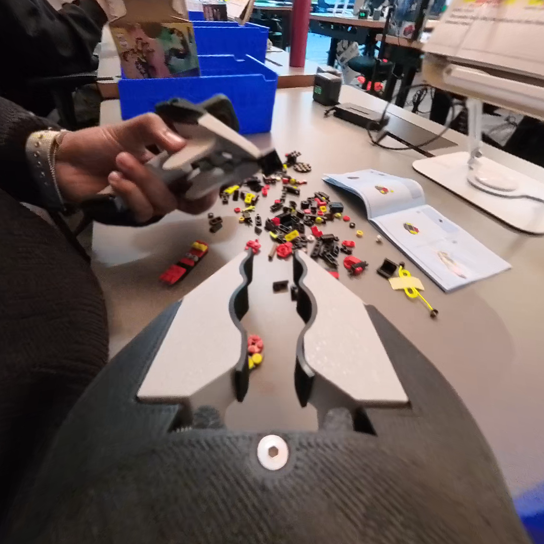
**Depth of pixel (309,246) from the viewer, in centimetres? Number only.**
31.2

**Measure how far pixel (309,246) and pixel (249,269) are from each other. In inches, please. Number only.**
7.7

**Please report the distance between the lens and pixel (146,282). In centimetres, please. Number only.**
26.7

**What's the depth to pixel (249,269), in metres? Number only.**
0.127

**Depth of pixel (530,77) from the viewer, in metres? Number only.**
0.298

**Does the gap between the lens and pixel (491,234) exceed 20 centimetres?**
Yes

